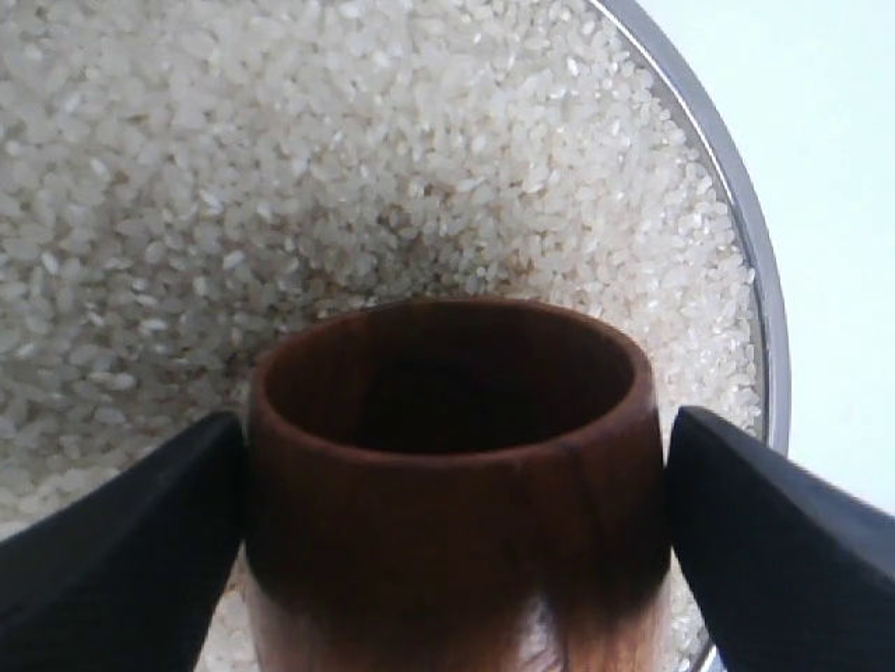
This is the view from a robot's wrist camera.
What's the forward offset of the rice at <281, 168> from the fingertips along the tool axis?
1.1 inches
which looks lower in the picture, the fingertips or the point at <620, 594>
The point at <620, 594>
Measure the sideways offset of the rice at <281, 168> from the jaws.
Left: 1.3 inches
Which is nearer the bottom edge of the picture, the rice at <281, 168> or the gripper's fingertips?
The gripper's fingertips
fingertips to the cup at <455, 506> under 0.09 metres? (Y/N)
Y
